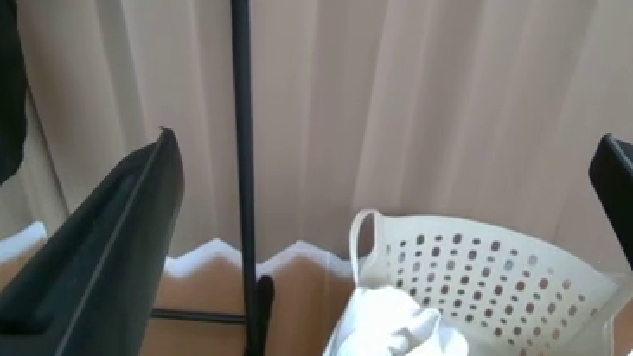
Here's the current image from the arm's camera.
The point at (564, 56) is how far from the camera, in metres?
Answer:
Depth: 0.977 m.
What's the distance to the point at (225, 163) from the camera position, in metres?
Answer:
About 1.204 m.
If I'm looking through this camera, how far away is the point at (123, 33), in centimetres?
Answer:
99.0 cm.
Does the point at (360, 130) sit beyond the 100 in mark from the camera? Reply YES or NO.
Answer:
NO
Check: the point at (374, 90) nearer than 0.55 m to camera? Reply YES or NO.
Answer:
NO
